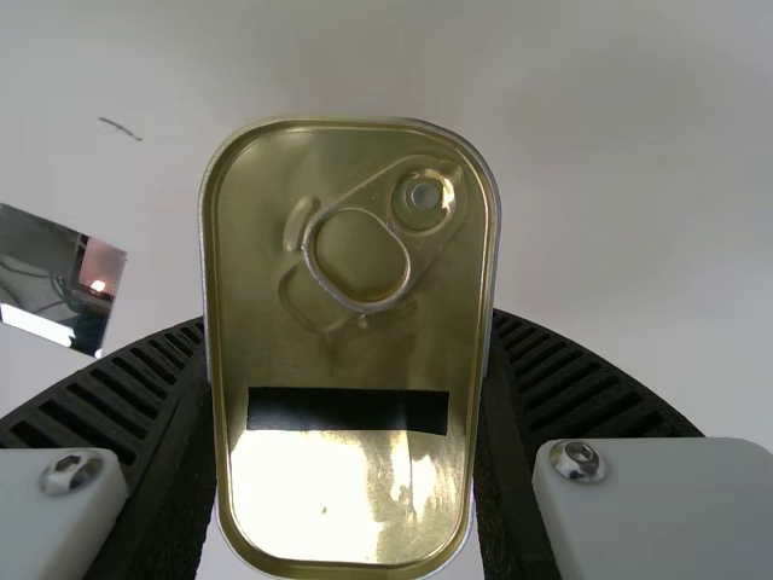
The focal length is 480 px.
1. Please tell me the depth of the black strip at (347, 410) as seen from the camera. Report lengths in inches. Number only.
3.6
